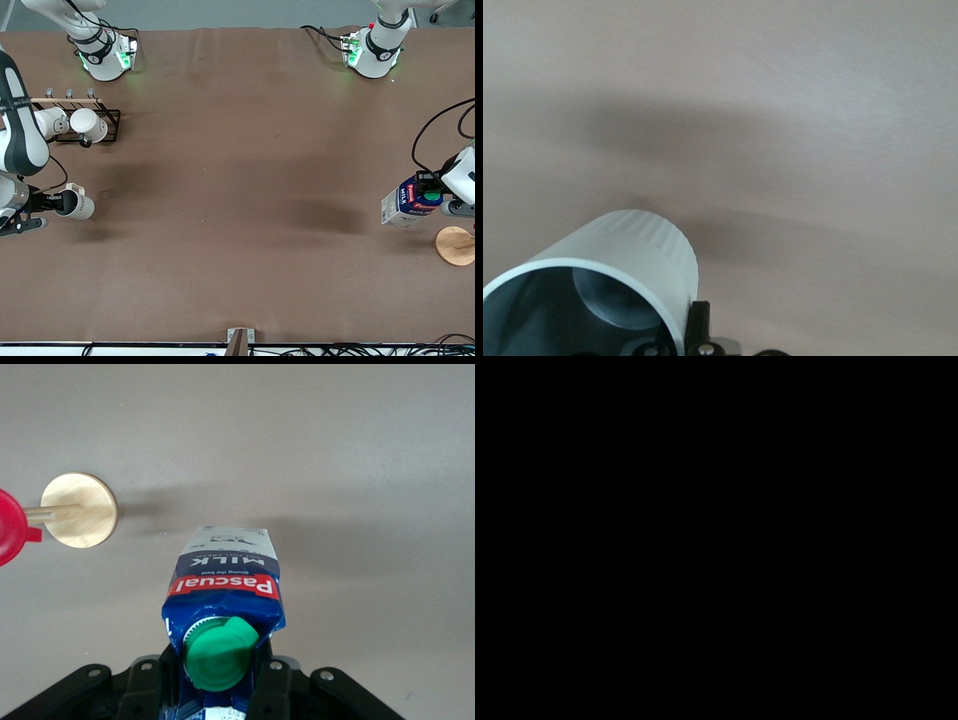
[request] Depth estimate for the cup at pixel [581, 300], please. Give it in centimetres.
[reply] 19.1
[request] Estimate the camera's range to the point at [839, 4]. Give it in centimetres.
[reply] 22.8
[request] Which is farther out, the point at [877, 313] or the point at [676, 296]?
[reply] point at [877, 313]
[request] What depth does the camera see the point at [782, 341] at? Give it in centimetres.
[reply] 27.5
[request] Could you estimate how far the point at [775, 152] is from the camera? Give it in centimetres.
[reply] 24.8
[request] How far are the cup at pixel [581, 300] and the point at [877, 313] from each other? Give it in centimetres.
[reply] 20.3
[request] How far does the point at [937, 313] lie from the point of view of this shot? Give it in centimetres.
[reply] 26.0
